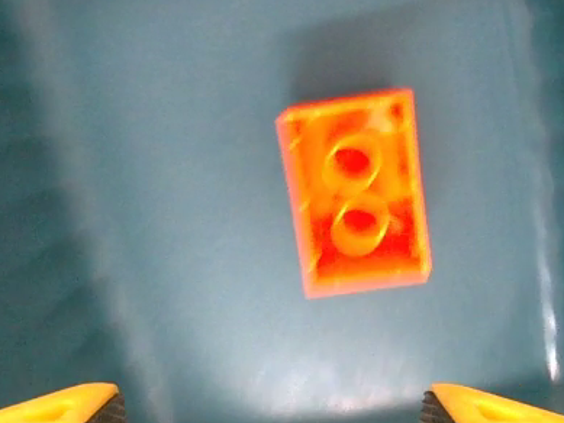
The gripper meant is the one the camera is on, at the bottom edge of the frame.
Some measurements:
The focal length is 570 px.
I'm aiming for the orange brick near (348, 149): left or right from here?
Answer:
Right.
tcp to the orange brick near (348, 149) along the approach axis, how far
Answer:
Roughly 69 mm.
